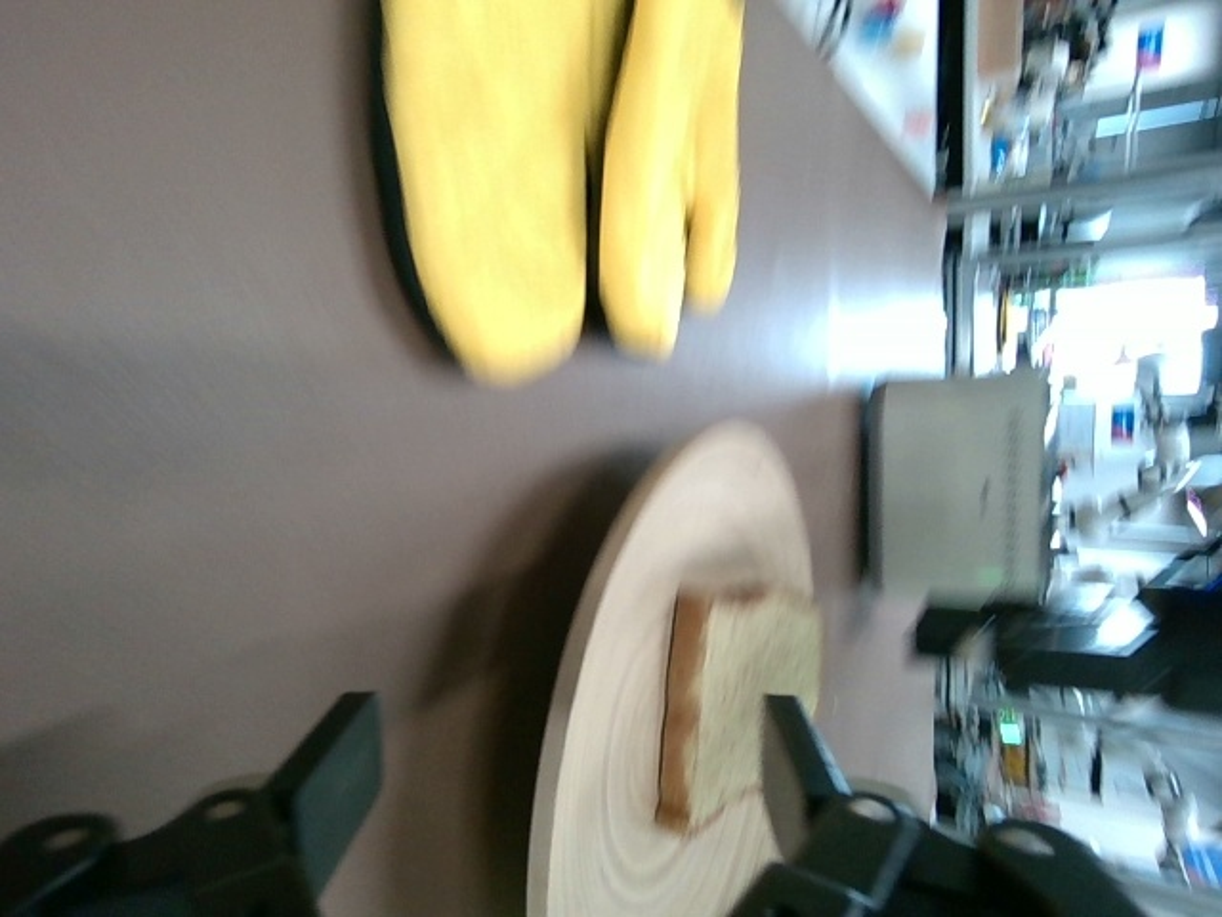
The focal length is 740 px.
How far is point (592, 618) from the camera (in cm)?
24.6
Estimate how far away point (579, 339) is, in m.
0.318
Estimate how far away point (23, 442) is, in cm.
14.6
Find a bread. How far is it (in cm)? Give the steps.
Position in the image: (745, 644)
Edges: (732, 802), (751, 588)
Size in pixels = √((751 - 732)² + (802 - 588)²) = 215 px
Real size ≈ 11.2 cm
Depth = focal length · real size / size in pixels = 740 · 11.2 / 215 = 38.5 cm
